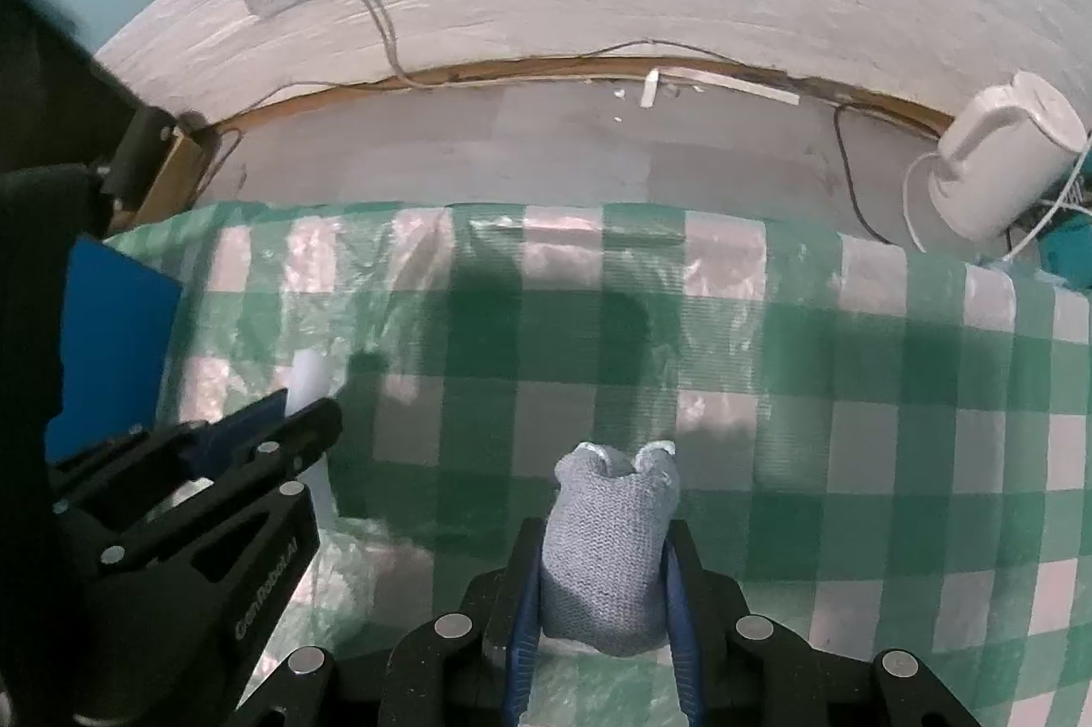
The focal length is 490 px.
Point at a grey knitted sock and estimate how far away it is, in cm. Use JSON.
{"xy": [613, 509], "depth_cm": 10.2}
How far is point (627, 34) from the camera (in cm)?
54.1
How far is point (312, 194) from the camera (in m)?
0.648
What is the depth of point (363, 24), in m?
0.510
